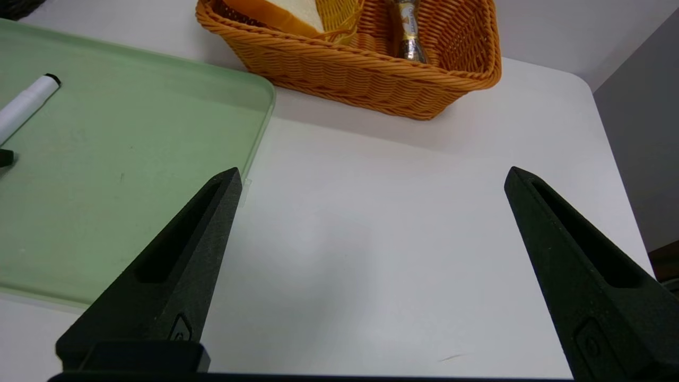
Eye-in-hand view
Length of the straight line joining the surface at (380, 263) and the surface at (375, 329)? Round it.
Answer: 6 cm.
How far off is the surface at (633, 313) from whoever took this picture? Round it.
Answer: 6 cm.
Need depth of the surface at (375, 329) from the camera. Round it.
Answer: 27 cm.
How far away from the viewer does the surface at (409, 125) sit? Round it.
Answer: 39 cm.
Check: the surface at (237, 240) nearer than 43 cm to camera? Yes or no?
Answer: Yes.
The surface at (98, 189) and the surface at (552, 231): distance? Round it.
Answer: 34 cm.
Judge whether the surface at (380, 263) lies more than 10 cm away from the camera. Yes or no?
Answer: Yes.
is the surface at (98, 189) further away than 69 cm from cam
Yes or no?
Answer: No.
